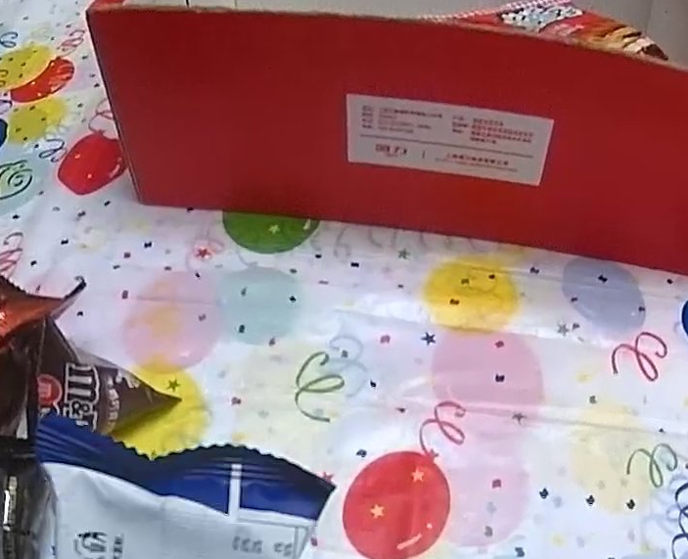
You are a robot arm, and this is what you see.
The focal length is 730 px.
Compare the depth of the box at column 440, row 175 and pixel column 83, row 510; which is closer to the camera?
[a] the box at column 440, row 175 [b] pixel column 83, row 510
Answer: b
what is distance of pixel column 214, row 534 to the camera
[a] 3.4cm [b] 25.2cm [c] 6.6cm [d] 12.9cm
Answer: d
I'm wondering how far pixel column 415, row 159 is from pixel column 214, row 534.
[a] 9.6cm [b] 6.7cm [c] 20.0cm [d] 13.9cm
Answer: c
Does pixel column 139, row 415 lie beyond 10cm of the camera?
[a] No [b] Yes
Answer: b
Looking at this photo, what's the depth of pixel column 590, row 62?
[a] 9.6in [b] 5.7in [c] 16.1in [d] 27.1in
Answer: a
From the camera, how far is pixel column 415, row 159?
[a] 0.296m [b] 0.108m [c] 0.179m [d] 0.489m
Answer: a
